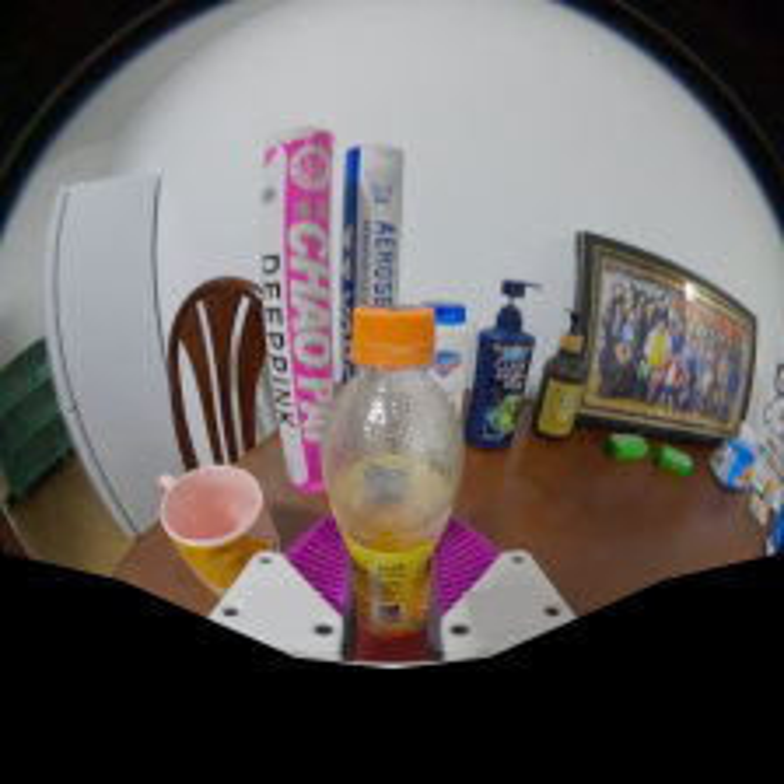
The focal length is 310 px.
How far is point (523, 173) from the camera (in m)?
0.44
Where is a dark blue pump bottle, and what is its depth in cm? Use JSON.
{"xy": [512, 362], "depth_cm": 37.6}
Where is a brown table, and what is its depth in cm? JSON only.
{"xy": [561, 516], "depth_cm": 30.7}
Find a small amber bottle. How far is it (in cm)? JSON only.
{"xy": [565, 383], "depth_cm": 40.9}
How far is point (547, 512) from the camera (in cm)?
31.5
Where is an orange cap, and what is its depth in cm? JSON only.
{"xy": [393, 337], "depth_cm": 8.4}
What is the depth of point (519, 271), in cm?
52.1
